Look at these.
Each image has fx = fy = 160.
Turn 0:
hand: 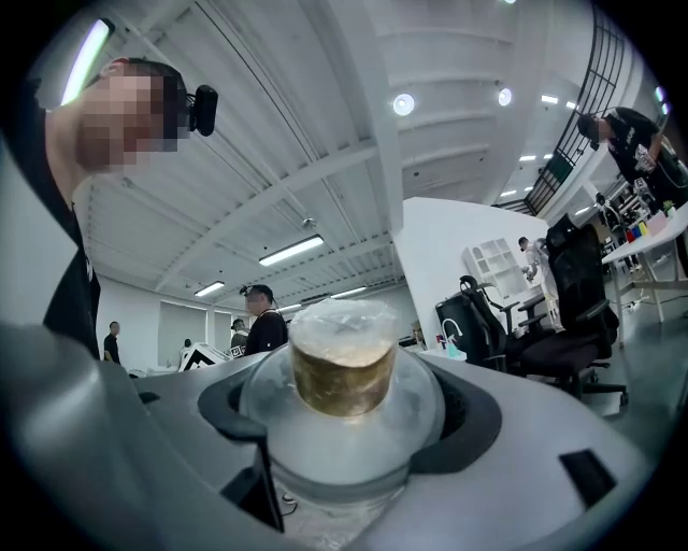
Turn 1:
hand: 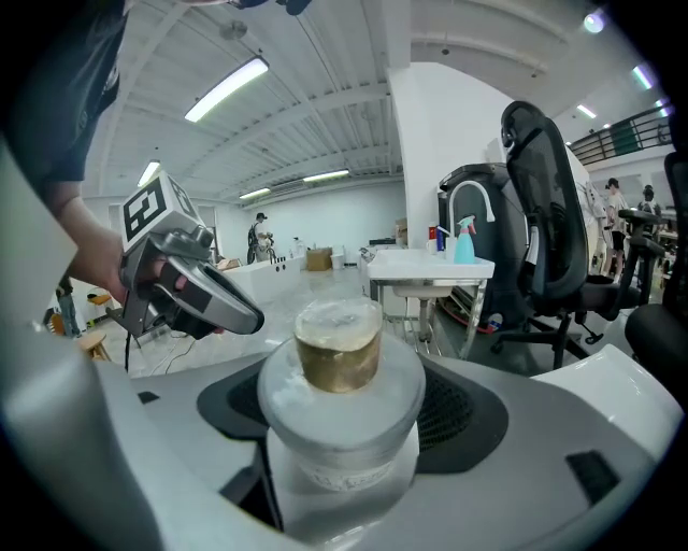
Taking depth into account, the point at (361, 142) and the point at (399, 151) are 3ft apart.
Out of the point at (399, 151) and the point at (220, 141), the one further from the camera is the point at (399, 151).
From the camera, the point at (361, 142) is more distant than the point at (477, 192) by 7ft.
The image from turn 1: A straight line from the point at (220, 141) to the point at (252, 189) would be 8ft long.
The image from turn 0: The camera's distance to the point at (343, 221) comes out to 9ft.
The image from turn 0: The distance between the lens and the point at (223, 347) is 15ft.
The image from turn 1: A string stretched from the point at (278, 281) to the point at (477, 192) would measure 10ft.
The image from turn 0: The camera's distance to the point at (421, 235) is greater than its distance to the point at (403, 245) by 2ft.
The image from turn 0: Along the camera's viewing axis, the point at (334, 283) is 17ft out.
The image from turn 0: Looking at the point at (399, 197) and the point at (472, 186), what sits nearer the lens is the point at (399, 197).
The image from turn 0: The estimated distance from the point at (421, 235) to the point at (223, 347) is 22ft.
